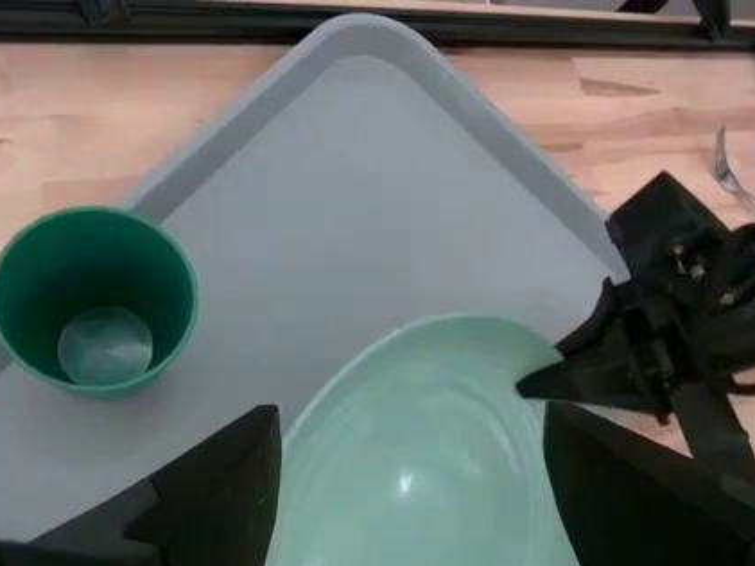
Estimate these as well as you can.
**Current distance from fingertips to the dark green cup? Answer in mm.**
About 254 millimetres

